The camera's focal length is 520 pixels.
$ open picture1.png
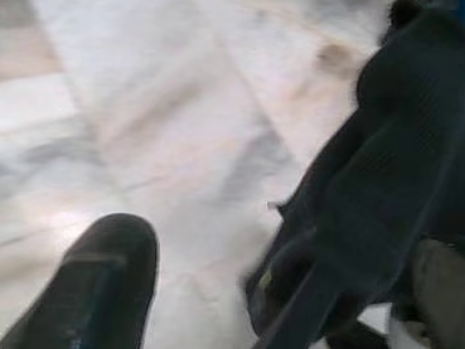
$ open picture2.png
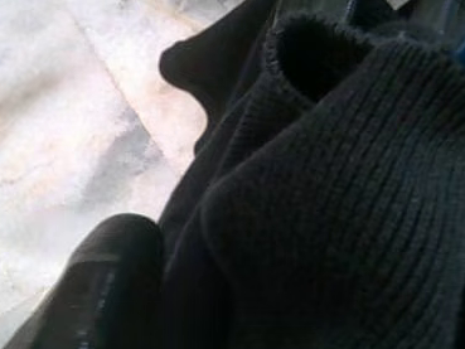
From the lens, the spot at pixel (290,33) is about 79 millimeters away.
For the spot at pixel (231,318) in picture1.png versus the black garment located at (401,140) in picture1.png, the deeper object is the spot at pixel (231,318) in picture1.png.
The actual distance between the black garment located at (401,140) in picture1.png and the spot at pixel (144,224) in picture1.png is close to 67 millimeters.
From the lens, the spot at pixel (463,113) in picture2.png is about 62 millimeters away.
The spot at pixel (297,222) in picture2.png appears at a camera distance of 66 millimeters.
